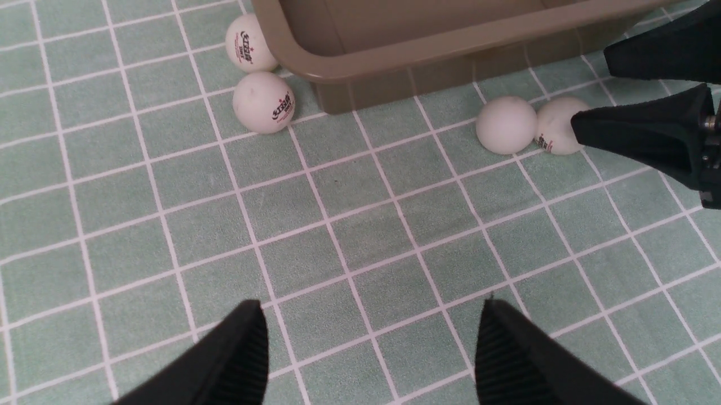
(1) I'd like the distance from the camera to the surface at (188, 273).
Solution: around 0.306 metres
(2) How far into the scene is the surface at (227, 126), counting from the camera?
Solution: around 0.348 metres
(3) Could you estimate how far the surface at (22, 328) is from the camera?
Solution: around 0.285 metres
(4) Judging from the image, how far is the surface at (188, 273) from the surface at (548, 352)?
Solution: around 0.257 metres
